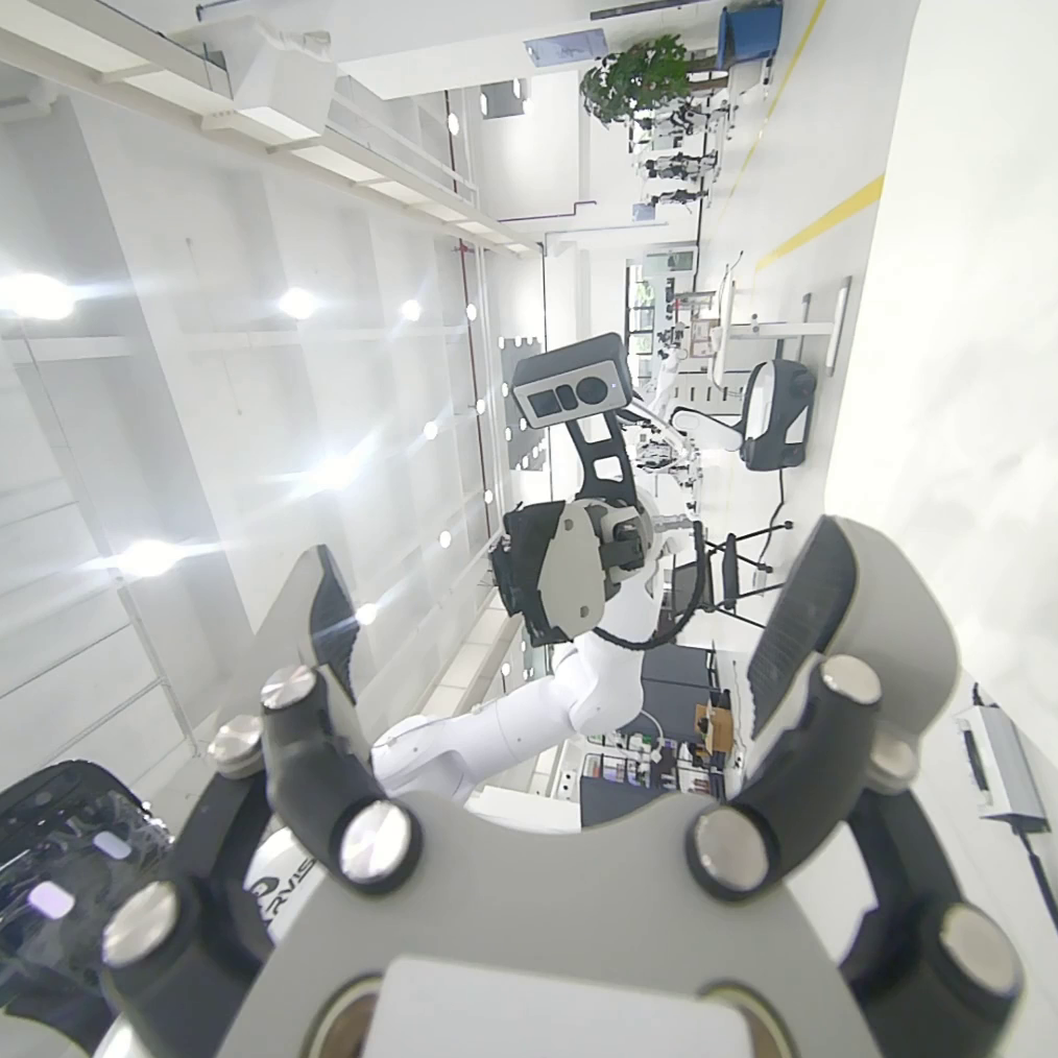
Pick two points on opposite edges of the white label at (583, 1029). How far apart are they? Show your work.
True size: about 4.0 cm
Opposite edges: (371, 1029), (746, 1029)
Size in the image = 746 - 371 = 375 px
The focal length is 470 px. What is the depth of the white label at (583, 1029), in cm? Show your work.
Depth = focal length * true size / size in the image = 470 * 4.0 / 375 = 5.0 cm
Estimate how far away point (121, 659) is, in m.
3.509
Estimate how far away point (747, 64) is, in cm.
438.0
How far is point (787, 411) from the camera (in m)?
2.562
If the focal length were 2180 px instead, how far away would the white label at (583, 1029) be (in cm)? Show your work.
Depth = focal length * true size / size in the image = 2180 * 4.0 / 375 = 23.3 cm
